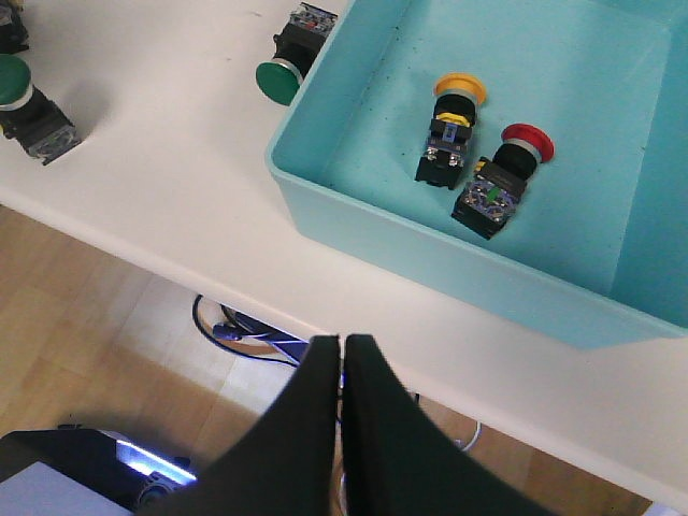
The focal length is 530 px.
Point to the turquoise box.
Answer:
[429,264]

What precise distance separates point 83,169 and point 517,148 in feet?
1.020

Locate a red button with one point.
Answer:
(506,172)

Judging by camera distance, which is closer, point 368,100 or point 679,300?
point 679,300

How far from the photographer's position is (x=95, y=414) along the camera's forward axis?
1043 mm

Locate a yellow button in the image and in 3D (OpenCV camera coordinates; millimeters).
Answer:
(452, 125), at (77, -84, 369)

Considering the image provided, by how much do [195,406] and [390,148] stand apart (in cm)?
83.1

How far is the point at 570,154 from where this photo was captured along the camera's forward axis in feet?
1.330

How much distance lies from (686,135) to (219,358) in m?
0.936

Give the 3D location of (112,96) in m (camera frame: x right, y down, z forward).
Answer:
(-0.178, -0.116, 0.416)

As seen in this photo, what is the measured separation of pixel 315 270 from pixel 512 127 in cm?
17.1

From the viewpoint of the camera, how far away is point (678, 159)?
13.69 inches

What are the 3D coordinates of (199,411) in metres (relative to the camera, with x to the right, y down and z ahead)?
(-0.279, 0.328, 1.054)

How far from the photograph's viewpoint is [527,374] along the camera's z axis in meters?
0.350

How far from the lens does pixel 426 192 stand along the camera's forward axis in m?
0.391

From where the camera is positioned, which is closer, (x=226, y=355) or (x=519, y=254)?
(x=519, y=254)

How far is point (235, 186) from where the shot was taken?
0.390 m

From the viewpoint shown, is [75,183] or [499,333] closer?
[499,333]

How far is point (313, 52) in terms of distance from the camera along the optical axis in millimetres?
407

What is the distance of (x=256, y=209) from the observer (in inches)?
15.12
